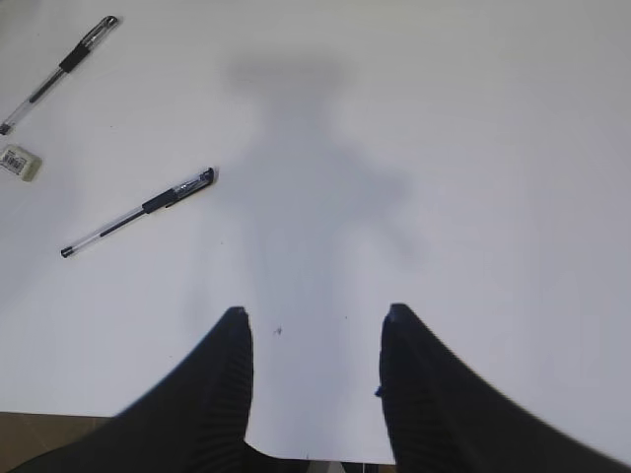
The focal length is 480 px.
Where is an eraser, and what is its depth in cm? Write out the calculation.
Position in the image: (18, 162)
Edge pixels: (12, 173), (25, 151)
Apparent span = √((25 − 12)² + (173 − 151)²) = 26 px
Physical span ≈ 2.3 cm
Depth = focal length × physical span ÷ apparent span = 480 × 2.3 ÷ 26 = 42.5 cm
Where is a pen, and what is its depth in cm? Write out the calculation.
Position in the image: (182, 191)
Edge pixels: (62, 254), (214, 174)
Apparent span = √((214 − 62)² + (254 − 174)²) = 172 px
Physical span ≈ 15.1 cm
Depth = focal length × physical span ÷ apparent span = 480 × 15.1 ÷ 172 = 42.1 cm
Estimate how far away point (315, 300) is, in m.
0.397
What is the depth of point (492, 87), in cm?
40.1
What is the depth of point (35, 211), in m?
0.443
